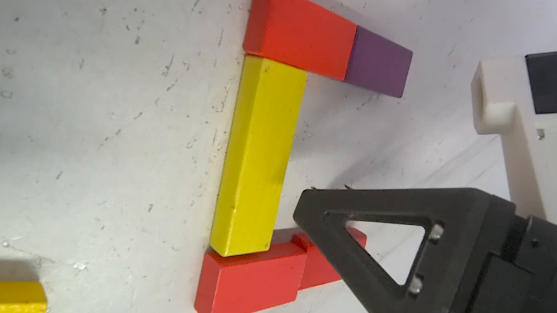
Based on the photo, the length of the yellow block at <270, 97> is estimated at 88 mm.
The breadth of the orange block at <296, 34> is about 29 mm.
Looking at the yellow block at <270, 97> and the dark purple block at <378, 58>, what sits nearer the lens is the yellow block.
For the yellow block at <270, 97>, the width is 31 mm.
